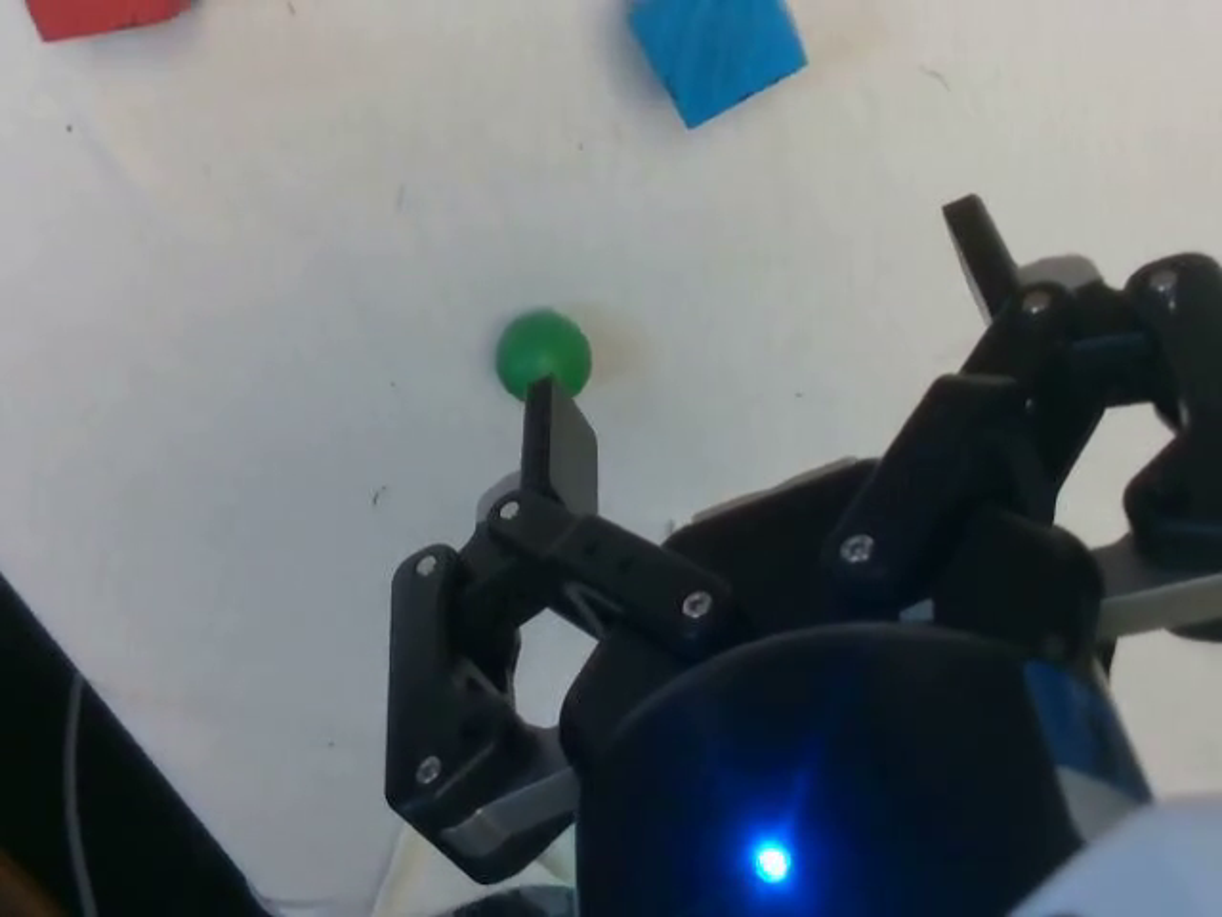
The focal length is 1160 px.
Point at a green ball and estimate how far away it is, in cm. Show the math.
Position in the image: (545, 354)
Edges: (494, 357), (591, 349)
Size in the image = √((591 - 494)² + (357 - 349)²) = 97 px
Real size ≈ 4.4 cm
Depth = focal length × real size / size in the image = 1160 × 4.4 / 97 = 52.6 cm
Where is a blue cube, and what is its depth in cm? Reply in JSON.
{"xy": [718, 50], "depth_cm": 41.5}
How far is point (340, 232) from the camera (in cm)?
51.8
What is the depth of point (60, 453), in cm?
60.0
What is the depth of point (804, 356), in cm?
55.6
